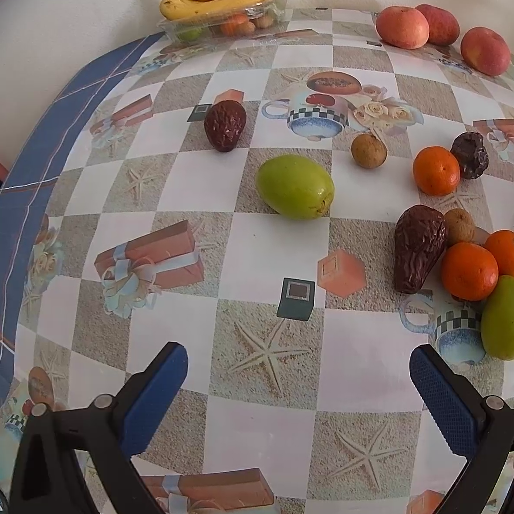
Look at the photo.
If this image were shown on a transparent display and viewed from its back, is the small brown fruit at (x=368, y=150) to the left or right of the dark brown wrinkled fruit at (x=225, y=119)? left
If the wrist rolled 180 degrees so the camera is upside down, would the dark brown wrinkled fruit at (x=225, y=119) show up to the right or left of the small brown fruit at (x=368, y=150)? right
